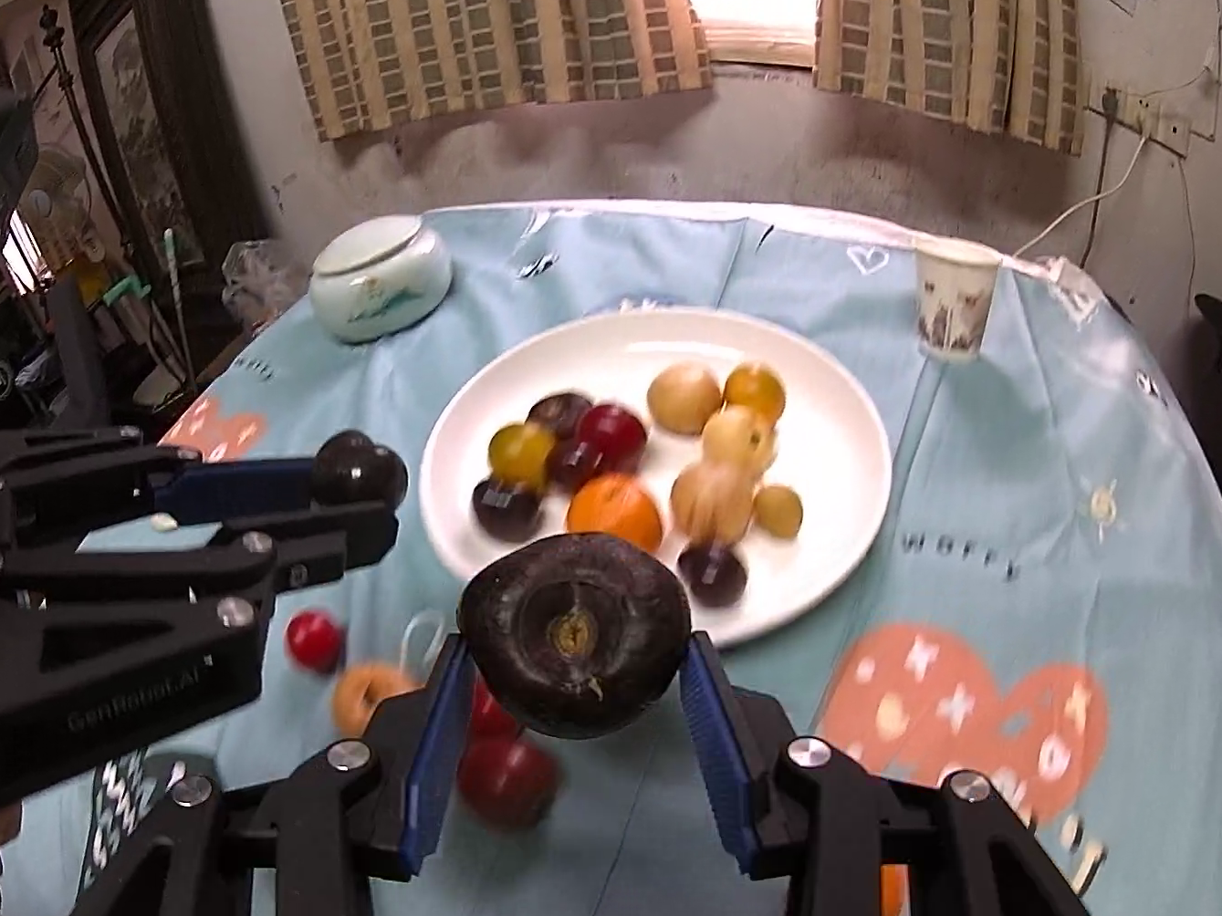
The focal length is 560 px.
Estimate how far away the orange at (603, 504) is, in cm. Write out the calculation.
Physical size ≈ 4.1 cm
Opposite edges: (573, 497), (660, 519)
Apparent size = sqrt((660 - 573)^2 + (519 - 497)^2) = 90 px
Distance = focal length * physical size / apparent size = 560 * 4.1 / 90 = 25.5 cm
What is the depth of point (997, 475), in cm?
27.0
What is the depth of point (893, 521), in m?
0.27
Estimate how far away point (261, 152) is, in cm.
116.1
